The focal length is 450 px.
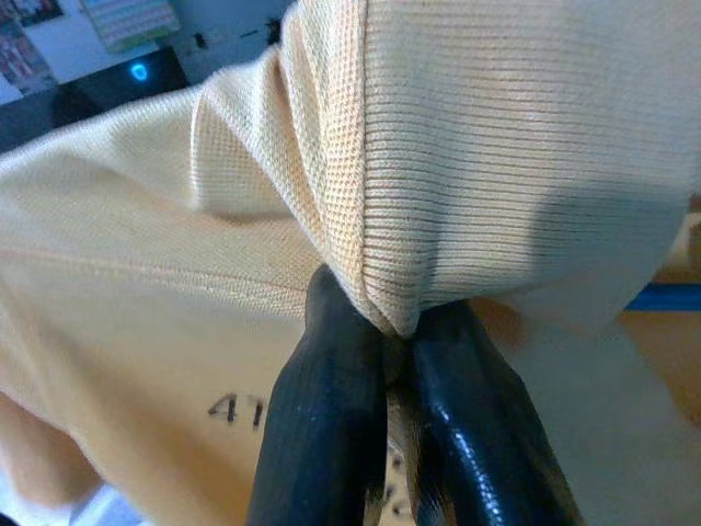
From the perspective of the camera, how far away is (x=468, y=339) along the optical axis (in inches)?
2.55

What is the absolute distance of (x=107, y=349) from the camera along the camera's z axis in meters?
0.148

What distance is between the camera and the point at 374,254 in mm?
64

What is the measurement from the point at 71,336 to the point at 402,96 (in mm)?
142

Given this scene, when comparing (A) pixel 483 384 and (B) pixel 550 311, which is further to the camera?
(B) pixel 550 311

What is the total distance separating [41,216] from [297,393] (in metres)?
0.110

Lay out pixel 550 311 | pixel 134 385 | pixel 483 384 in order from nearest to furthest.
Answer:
pixel 483 384, pixel 550 311, pixel 134 385

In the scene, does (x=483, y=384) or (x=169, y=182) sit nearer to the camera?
(x=483, y=384)

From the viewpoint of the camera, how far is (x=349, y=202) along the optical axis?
0.064m

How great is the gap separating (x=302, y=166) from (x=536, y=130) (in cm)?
3.7

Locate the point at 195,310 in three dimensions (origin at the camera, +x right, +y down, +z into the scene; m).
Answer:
(-0.044, 0.014, 0.122)

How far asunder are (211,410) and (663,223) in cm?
14.2

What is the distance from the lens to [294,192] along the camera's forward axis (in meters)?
0.076

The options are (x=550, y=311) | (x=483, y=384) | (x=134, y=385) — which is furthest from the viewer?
(x=134, y=385)

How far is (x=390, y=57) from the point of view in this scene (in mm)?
63

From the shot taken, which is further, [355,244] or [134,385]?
[134,385]

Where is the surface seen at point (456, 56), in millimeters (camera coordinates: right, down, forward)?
(15, -30, 65)

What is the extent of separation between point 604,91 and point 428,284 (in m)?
0.039

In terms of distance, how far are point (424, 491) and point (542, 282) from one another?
0.040m

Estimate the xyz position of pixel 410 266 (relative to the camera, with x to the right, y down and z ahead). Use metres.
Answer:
(0.008, 0.001, 0.064)

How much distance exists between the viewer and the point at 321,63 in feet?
0.218

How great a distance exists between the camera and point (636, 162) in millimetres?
69

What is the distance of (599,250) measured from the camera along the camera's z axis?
0.249 feet
